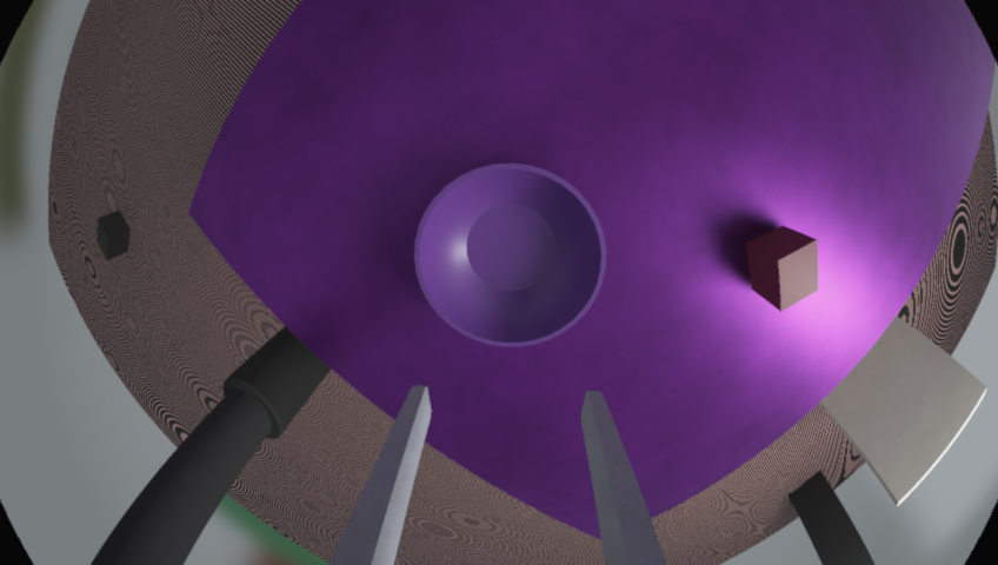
1. find the forward offset of the cube from the fingertips along the approach axis
Use cm. Tell me briefly.
About 10.5 centimetres along the axis.
2. The bowl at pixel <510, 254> or pixel <472, 48> — which is the hand nearer to? Answer in a sentence.
The bowl is closer.
3. Identify whether the cube is left or right of the gripper in the image. Tell me briefly.
Right!
